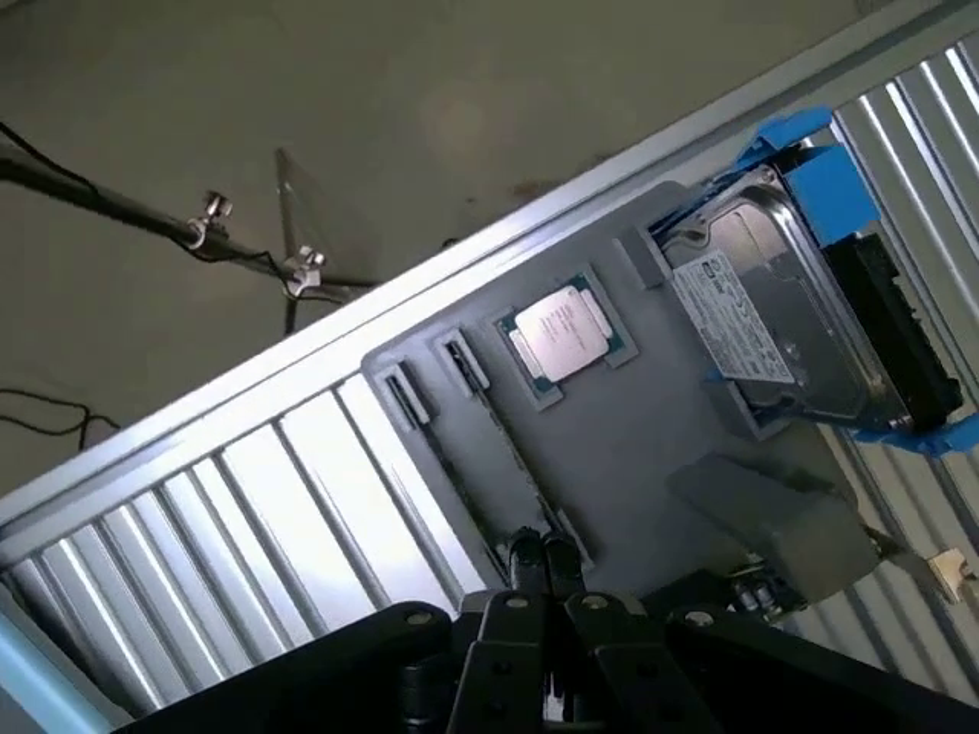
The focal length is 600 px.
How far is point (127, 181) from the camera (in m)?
1.223
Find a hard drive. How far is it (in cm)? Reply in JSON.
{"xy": [759, 291], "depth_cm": 22.5}
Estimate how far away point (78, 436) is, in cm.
123.8
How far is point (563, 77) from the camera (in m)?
1.224
